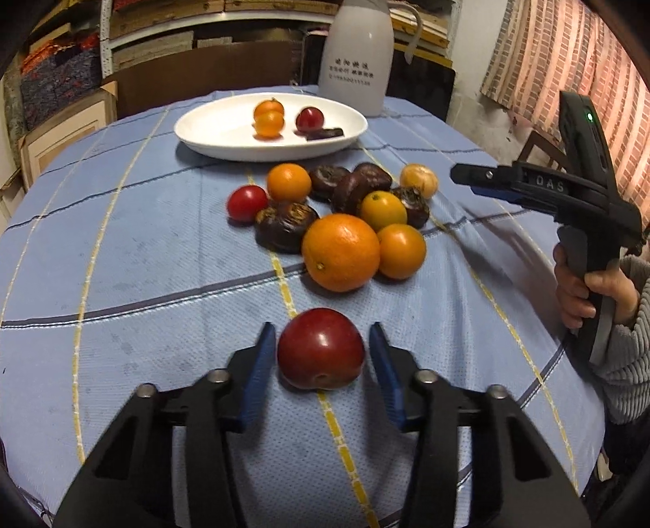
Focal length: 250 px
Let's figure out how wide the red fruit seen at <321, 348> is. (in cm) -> 4.0 centimetres.
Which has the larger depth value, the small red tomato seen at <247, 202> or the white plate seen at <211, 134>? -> The white plate.
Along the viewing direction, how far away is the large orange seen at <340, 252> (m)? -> 0.131 metres.
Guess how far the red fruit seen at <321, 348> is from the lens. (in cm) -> 10.1 centimetres.
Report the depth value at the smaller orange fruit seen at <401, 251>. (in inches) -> 5.9 inches.
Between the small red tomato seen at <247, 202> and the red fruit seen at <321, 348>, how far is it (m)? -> 0.121 metres.
